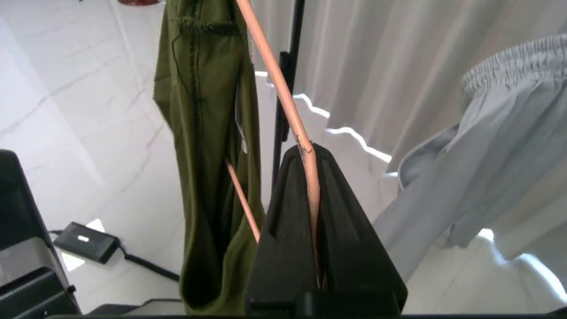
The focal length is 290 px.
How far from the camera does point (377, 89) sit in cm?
137.1

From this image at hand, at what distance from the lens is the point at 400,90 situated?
1271 mm

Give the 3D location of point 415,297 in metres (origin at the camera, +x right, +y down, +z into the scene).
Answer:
(0.496, 0.522, 1.056)

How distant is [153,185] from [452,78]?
4.343ft

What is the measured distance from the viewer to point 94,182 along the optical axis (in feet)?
4.20

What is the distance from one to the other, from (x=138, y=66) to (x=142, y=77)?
15.3 cm

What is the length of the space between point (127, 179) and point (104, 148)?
259 mm

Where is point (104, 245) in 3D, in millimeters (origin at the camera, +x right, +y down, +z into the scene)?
(-657, 323, 1043)

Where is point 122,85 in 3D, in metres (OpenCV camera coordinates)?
(-1.019, -0.458, 1.807)

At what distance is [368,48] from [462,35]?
40.2 cm

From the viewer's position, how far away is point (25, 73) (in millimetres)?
1792

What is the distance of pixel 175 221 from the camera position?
3.919 ft

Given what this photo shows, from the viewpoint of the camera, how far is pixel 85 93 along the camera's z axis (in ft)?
5.62

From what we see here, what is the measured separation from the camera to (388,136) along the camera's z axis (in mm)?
1441

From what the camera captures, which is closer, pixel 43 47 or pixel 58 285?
pixel 58 285

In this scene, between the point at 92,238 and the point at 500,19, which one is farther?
the point at 92,238

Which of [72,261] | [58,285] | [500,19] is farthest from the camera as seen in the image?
[72,261]

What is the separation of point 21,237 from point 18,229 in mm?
13

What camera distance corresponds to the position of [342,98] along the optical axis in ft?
4.98

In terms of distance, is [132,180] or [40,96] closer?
[132,180]

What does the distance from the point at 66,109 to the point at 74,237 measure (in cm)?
90.8

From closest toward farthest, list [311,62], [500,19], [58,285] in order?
[58,285], [500,19], [311,62]

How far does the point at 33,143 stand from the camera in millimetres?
1407
